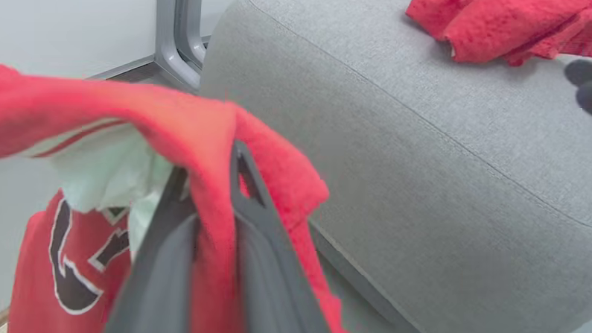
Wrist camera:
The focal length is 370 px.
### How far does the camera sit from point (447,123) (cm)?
roughly 39.4 cm

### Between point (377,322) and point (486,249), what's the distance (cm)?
roughly 27.1 cm

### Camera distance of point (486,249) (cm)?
roughly 38.5 cm

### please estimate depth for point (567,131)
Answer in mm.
roughly 408 mm

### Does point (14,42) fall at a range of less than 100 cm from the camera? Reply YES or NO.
YES

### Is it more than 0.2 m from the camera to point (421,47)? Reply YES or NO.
YES

